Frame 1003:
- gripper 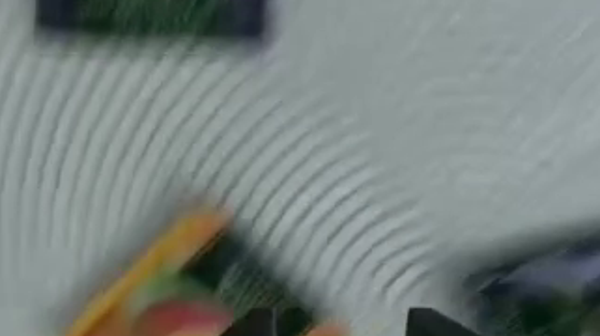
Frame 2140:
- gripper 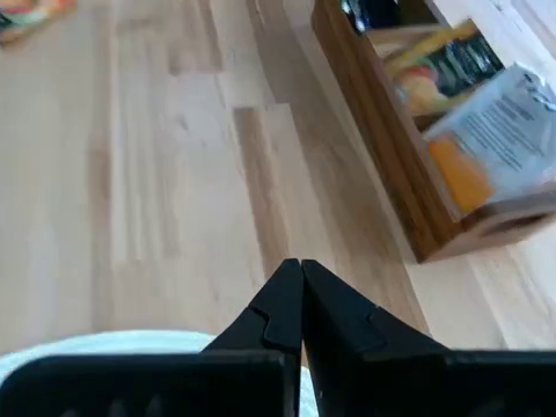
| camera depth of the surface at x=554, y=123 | 19.9 cm. |
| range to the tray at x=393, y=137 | 24.4 cm. |
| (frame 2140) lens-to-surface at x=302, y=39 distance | 33.2 cm. |
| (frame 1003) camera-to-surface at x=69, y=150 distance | 17.6 cm. |
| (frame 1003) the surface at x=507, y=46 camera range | 16.6 cm. |
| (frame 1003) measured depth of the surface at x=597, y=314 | 18.3 cm. |
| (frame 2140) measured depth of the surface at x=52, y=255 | 21.5 cm. |
